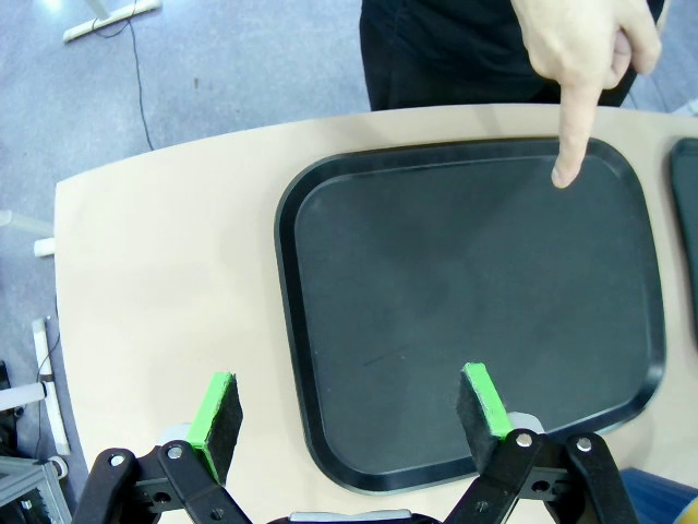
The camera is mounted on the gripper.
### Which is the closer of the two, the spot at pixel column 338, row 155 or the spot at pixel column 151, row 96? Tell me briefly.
Closer: the spot at pixel column 338, row 155

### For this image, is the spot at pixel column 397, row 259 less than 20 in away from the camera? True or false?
True

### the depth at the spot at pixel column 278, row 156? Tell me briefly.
Roughly 12.1 in from the viewpoint.

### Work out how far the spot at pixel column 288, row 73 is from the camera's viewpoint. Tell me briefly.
47.7 in or so.

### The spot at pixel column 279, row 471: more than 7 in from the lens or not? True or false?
True

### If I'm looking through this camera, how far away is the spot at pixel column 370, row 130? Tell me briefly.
That's 12.3 in.

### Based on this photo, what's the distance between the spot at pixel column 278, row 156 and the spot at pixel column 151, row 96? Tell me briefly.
I get 48.0 in.

